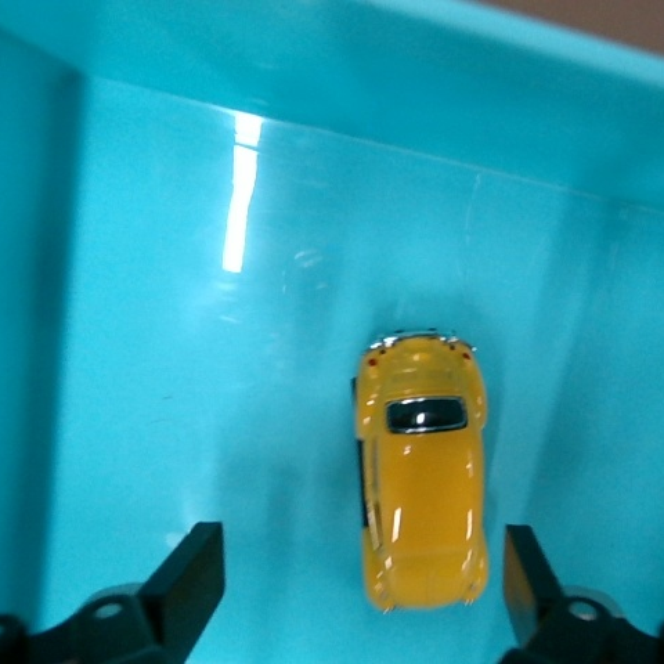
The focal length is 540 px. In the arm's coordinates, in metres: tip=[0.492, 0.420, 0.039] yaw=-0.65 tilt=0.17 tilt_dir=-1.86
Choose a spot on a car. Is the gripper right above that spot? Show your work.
Car: pixel (421, 490)
Where the gripper would land: (364, 529)
Offset right in the picture ~ 0.019 m
Offset up in the picture ~ 0.015 m
Picture right, in the arm's axes = (cos(yaw), sin(yaw)) = (cos(-0.65), sin(-0.65)) = (0.796, -0.605)
Picture up, in the arm's axes = (-sin(yaw), cos(yaw)) = (0.605, 0.796)
Move = offset right * picture right + offset up * picture up = 0.019 * (0.796, -0.605) + 0.015 * (0.605, 0.796) = (0.024, 0.000) m
Goal = tip + move = (0.492, 0.420) + (0.024, 0.000) = (0.516, 0.420) m
Distance to move = sqrt(0.024**2 + 0.000**2) = 0.024 m
Lined up (within 0.02 m)? 0.024 >= 0.02, so no
